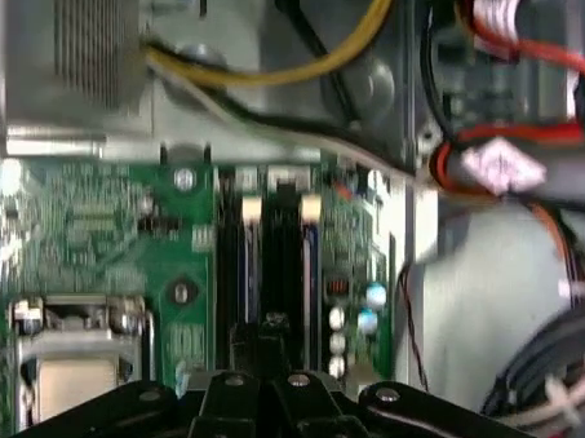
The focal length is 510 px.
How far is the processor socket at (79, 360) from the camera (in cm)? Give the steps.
True size ≈ 5.0 cm
Opposite edges: (17, 363), (154, 358)
Apparent size = √((154 - 17)² + (363 - 358)²) = 137 px
Distance from the camera = focal length · true size / apparent size = 510 · 5.0 / 137 = 18.6 cm
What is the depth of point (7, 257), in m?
0.192
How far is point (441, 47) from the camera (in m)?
0.205
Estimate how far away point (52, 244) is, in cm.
19.3
